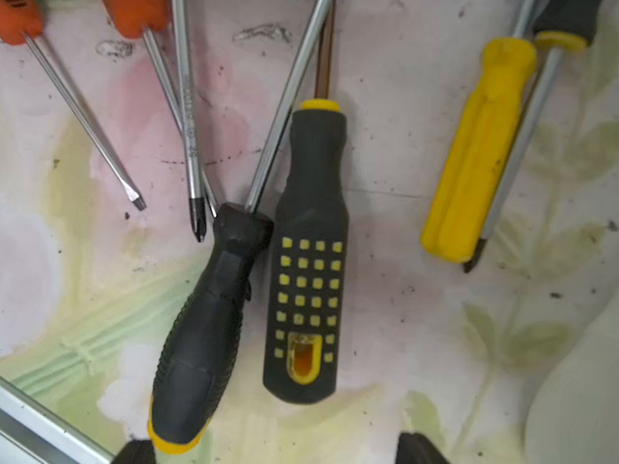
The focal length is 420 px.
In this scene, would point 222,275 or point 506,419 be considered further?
point 506,419

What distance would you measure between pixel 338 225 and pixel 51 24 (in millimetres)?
133

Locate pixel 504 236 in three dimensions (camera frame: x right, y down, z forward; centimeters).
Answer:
(6.9, 0.1, 15.9)

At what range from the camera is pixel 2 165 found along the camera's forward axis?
161 mm

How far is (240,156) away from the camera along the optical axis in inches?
6.25

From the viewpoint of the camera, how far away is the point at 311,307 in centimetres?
13.9

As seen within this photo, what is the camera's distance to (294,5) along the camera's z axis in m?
0.15

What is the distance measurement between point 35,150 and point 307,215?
0.12 meters

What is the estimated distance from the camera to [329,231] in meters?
0.14

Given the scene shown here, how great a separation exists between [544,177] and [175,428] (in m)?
0.15

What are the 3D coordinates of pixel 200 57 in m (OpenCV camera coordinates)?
(-0.042, -0.062, 0.154)

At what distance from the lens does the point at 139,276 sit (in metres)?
0.17

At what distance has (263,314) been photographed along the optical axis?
16.6 cm

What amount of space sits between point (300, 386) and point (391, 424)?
5.1cm

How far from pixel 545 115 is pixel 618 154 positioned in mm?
27

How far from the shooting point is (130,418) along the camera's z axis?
172 millimetres

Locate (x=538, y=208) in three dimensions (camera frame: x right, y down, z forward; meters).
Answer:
(0.080, -0.008, 0.157)

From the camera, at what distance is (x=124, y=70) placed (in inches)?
6.10

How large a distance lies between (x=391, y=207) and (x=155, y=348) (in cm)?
10.8

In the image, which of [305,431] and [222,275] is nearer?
[222,275]

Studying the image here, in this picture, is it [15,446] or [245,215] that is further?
[15,446]
